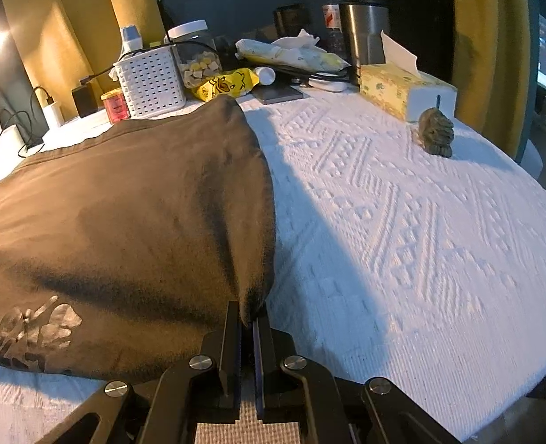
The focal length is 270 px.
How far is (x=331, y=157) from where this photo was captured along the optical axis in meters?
0.238

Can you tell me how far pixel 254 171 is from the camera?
21.1 cm

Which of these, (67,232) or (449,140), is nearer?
(67,232)

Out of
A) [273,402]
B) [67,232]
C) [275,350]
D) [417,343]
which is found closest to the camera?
[273,402]

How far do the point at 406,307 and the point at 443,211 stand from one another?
0.092 metres

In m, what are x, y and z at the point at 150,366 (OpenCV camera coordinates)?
(-0.057, 0.069, 0.108)

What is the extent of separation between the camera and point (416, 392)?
91 mm

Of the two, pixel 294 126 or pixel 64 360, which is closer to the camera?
pixel 64 360

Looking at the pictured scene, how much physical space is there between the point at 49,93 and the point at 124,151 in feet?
1.227

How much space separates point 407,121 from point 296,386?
1.056 feet

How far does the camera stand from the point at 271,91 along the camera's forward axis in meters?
0.402

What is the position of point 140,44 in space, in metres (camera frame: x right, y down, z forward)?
(-0.220, -0.318, 0.364)

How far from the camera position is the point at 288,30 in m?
0.631

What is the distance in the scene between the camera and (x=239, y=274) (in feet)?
0.456

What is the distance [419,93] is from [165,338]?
0.346 meters

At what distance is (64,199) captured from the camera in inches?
8.89

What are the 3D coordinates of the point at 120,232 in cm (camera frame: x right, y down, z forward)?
(-11.0, 0.7, 17.6)

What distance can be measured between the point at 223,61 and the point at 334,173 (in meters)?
0.336

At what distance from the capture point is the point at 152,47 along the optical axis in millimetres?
345

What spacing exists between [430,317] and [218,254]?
12.3 centimetres

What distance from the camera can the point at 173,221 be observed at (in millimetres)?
180

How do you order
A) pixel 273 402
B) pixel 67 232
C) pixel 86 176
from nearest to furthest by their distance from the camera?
pixel 273 402 → pixel 67 232 → pixel 86 176
